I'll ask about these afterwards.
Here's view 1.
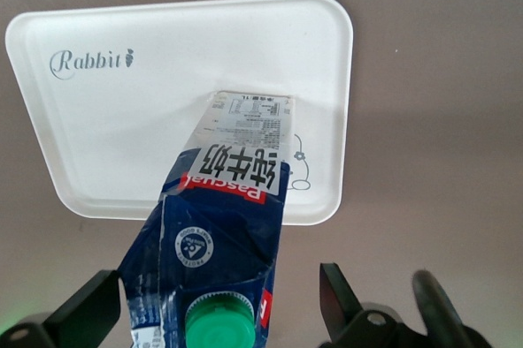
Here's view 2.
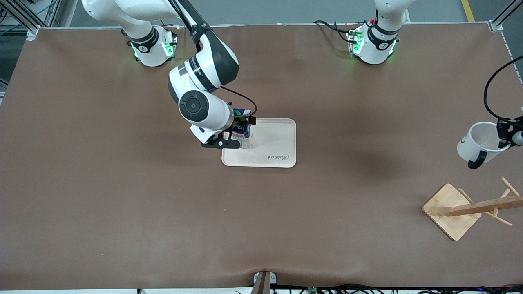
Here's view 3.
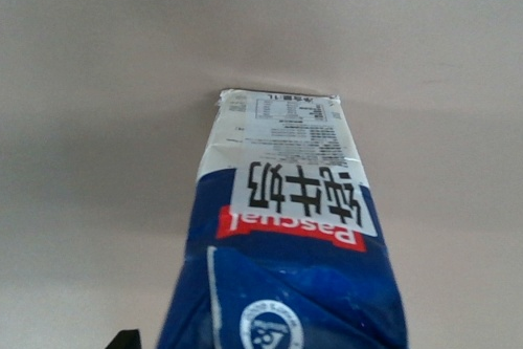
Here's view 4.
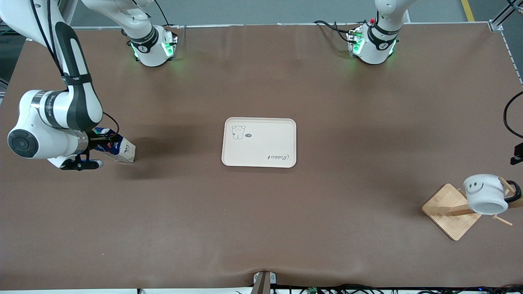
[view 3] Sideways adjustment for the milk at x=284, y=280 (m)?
Right: 0.010 meters
